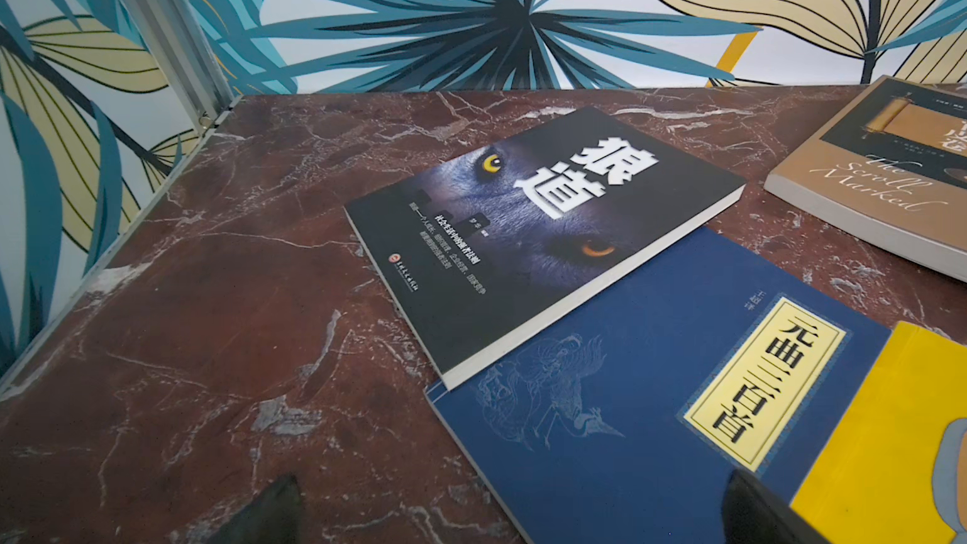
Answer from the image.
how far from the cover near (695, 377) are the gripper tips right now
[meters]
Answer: Approximately 0.13 meters
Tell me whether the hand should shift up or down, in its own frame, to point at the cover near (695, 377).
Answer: Down
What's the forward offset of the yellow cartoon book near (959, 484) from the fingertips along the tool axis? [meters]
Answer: Approximately 0.04 meters
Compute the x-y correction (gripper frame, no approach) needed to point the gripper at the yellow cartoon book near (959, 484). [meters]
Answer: 0.17 meters to the right, 0.06 meters down
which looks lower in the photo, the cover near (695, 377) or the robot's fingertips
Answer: The robot's fingertips
